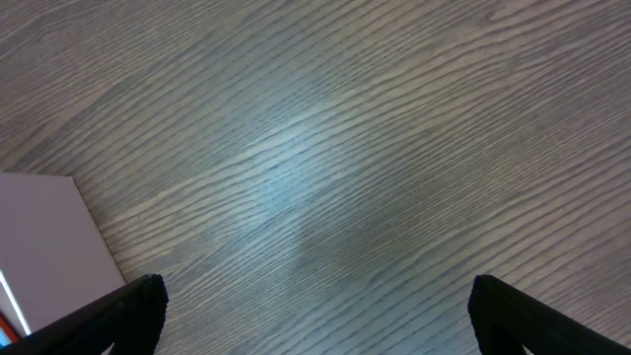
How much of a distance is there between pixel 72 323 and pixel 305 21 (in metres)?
0.315

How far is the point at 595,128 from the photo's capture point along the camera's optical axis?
0.301 metres

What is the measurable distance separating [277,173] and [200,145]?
0.264 feet

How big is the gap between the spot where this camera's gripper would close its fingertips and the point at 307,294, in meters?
0.220

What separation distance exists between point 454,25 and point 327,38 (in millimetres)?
125

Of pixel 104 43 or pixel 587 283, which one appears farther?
pixel 104 43

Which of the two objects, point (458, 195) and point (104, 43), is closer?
point (458, 195)

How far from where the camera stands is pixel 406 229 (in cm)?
30.1

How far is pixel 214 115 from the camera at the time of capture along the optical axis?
314 mm

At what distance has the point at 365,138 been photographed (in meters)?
0.308

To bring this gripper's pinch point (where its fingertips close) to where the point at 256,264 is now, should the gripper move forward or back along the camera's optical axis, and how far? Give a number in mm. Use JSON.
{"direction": "forward", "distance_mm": 209}

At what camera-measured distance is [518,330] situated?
2.84 inches

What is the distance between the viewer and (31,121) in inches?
12.56

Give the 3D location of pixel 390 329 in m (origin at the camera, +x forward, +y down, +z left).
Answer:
(0.296, 0.143, -0.073)

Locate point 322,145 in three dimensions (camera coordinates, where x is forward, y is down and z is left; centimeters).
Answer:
(30.9, -3.0, -1.0)

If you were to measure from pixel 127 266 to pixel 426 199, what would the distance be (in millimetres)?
294

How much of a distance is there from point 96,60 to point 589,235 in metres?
0.508

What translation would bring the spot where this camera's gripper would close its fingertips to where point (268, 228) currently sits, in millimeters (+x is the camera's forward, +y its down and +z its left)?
(211, 15, 42)

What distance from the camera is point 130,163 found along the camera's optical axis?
1.028 feet

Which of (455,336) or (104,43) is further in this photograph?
(104,43)

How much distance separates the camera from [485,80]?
307 millimetres

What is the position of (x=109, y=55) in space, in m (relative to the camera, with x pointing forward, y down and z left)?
(0.321, -0.122, 0.205)

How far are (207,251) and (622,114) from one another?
1.363 feet

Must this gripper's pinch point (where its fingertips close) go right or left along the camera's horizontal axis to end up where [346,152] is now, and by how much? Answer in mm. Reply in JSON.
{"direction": "right", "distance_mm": 33}

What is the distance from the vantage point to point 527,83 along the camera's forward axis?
0.306m
